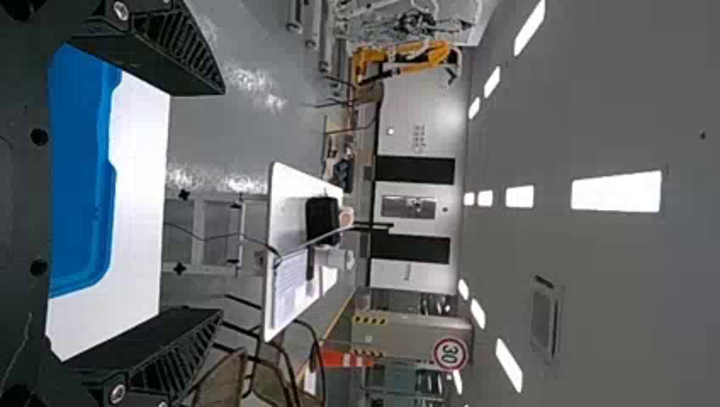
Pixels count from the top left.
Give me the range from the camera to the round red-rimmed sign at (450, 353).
It's 4707 mm away.

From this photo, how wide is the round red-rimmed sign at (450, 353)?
Roughly 445 mm.

